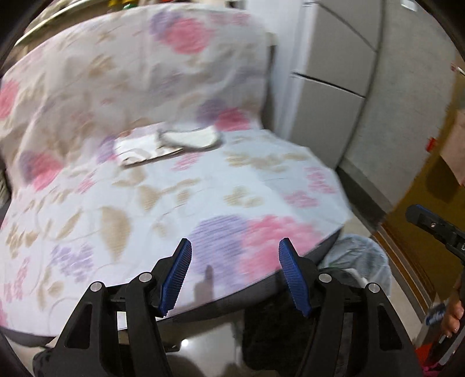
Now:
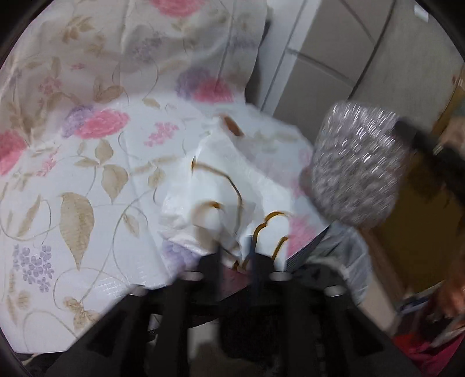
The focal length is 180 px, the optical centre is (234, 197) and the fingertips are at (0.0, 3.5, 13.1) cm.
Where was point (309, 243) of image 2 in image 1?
[316, 247]
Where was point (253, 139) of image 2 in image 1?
[268, 161]
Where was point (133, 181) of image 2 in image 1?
[164, 198]
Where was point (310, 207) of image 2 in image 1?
[319, 216]
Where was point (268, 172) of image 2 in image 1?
[281, 188]
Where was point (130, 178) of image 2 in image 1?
[161, 196]
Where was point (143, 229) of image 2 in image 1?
[174, 235]
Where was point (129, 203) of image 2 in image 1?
[161, 215]
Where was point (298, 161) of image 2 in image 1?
[309, 177]
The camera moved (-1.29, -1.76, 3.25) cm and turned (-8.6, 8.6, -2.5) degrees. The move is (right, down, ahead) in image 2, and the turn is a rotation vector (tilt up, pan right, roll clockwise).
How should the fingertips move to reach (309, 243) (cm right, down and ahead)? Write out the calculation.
Same point in image 1: (316, 247)
Lens distortion: too large to triangulate
Depth by eye ≈ 17.8 cm
Right of the camera ≈ 8.1 cm
Down from the camera ≈ 5.0 cm
From the fingertips = (right, down, depth) − fingertips = (8.1, 5.0, 17.8) − (0.0, 3.5, 13.1) = (8.1, 1.5, 4.7) cm
Between the fingers? no
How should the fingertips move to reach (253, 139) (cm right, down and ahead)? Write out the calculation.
Same point in image 1: (268, 161)
Lens distortion: small
Corrected for the turn = (268, 161) rotated by (8.6, -8.6, 2.5) degrees = (244, 134)
Parallax in x = 244 − 253 = -9 px, too small to triangulate
Depth by eye ≈ 26.4 cm
Right of the camera ≈ 3.0 cm
Down from the camera ≈ -8.9 cm
From the fingertips = (right, down, depth) − fingertips = (3.0, -8.9, 26.4) − (0.0, 3.5, 13.1) = (3.0, -12.4, 13.3) cm
Between the fingers? no
